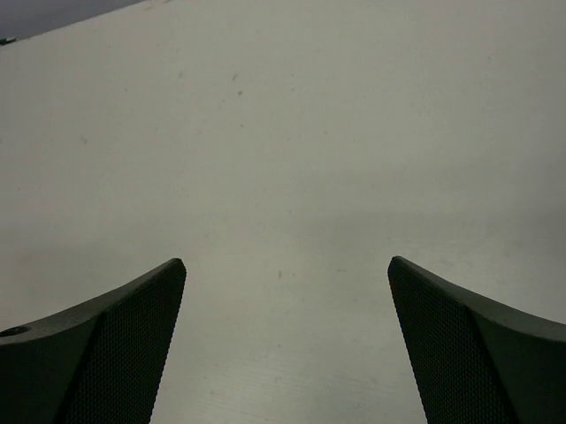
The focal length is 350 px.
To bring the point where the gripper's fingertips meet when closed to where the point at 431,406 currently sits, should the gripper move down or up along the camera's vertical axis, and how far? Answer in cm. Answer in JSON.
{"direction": "down", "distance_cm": 4.1}

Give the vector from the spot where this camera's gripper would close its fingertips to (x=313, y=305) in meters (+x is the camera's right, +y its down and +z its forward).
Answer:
(0.023, 0.064, 0.176)

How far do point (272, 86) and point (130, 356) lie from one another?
1.205 feet

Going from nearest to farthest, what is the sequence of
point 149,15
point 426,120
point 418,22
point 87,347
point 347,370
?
point 87,347 → point 347,370 → point 426,120 → point 418,22 → point 149,15

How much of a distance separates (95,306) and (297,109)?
33.3 cm

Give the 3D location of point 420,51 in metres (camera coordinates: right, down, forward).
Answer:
(0.133, -0.169, 0.351)

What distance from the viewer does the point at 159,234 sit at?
414 millimetres

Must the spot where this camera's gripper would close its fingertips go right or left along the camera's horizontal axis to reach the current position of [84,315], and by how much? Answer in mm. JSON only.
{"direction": "left", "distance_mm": 50}

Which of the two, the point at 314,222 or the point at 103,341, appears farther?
the point at 314,222

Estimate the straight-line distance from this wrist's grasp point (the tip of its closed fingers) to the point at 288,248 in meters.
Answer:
0.200

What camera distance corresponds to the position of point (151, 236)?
0.419 meters

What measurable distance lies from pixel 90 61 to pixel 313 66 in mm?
398

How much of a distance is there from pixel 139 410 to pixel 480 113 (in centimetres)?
34.0

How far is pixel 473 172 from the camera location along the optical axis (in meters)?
0.303

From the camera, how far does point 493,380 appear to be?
0.075 metres

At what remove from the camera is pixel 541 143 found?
28.9cm

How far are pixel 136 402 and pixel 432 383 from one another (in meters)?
0.090

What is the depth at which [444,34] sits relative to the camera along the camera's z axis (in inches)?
13.65

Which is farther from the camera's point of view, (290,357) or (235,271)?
(235,271)

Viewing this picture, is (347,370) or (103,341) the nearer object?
(103,341)

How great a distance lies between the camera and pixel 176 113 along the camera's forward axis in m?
0.456

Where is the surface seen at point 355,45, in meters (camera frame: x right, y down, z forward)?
(0.072, -0.191, 0.382)

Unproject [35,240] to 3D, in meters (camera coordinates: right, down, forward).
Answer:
(-0.366, 0.033, 0.495)

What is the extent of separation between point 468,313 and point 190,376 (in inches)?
13.15

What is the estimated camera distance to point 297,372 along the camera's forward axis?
1.032 ft

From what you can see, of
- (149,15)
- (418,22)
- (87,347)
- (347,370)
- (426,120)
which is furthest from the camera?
(149,15)

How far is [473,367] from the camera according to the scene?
82mm
